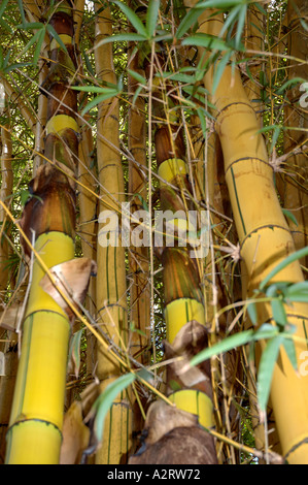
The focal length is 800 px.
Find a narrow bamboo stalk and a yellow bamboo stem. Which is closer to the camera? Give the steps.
Narrow bamboo stalk: at (110, 256), depth ≈ 186.3 cm
Yellow bamboo stem: at (41, 366), depth ≈ 136.6 cm
Comparison: 136.6 < 186.3
Closer to the camera: yellow bamboo stem
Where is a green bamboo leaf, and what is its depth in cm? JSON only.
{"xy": [235, 343], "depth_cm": 124.5}
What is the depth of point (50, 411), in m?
1.334
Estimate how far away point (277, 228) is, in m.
1.532
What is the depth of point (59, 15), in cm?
205.8
